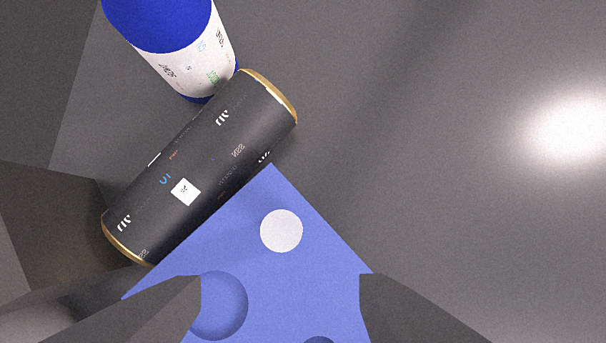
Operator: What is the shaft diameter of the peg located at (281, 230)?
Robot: 1.8cm
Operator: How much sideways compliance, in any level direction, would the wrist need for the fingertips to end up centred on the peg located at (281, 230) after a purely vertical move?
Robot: 2.2cm
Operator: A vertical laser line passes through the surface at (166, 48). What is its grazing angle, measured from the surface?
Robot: 0 degrees
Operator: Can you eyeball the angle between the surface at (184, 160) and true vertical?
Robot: 82 degrees
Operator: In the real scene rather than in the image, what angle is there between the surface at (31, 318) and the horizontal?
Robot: 63 degrees
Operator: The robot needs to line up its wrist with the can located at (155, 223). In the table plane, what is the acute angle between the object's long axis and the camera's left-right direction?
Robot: 49 degrees
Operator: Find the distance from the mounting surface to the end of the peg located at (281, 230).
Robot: 4.7cm
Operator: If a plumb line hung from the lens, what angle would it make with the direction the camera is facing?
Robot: 8 degrees
